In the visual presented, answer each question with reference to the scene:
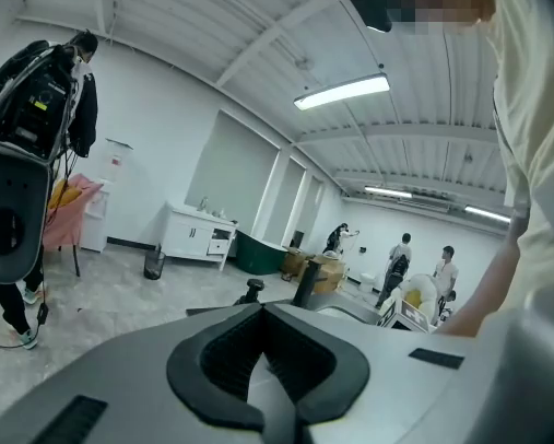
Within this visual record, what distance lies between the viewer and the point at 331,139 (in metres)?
2.83

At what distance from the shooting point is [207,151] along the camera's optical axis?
2.48 m

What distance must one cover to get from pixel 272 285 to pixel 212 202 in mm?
1840

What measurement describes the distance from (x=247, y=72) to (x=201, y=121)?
1058 millimetres

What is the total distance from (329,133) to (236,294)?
3.17 meters

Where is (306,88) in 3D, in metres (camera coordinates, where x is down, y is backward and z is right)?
(-1.906, -1.950, 0.454)

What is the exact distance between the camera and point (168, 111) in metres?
1.87

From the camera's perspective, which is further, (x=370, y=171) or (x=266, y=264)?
(x=370, y=171)

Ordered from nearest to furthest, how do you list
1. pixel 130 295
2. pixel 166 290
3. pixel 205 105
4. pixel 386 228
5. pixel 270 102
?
pixel 130 295, pixel 166 290, pixel 205 105, pixel 270 102, pixel 386 228

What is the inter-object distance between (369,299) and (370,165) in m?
3.30

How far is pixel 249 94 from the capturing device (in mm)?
2414

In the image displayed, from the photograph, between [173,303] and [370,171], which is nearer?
[173,303]

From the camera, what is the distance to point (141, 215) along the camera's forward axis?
77.84 inches

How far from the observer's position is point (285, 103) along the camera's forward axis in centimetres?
244.8

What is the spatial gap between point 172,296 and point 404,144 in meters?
4.07

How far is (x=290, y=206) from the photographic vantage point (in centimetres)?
426.4

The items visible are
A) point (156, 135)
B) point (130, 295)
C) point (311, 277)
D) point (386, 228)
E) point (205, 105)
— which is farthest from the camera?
point (386, 228)

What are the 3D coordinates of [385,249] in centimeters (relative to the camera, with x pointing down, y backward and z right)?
(81.9, -439.7, 319.7)

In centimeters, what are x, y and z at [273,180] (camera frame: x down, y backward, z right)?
(-92.2, -361.2, -6.7)

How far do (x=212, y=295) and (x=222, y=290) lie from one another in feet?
0.72

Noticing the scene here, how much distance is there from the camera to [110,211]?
5.384ft

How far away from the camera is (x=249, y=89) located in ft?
7.41
